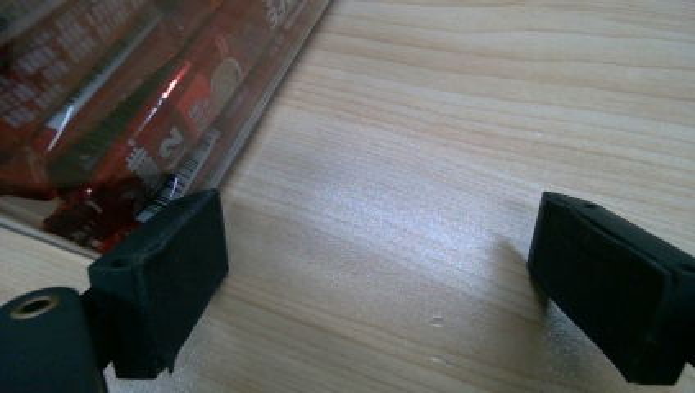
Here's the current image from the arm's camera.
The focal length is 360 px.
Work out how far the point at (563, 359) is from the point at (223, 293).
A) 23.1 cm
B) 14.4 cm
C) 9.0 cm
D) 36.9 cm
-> C)
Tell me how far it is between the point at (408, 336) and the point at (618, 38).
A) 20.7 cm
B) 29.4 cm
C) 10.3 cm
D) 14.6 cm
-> D)
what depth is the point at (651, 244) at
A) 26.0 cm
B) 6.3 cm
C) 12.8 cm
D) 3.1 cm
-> B)
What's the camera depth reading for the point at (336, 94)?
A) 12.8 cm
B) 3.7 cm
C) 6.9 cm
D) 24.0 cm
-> A)
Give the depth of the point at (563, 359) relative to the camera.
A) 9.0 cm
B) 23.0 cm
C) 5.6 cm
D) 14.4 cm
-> A)
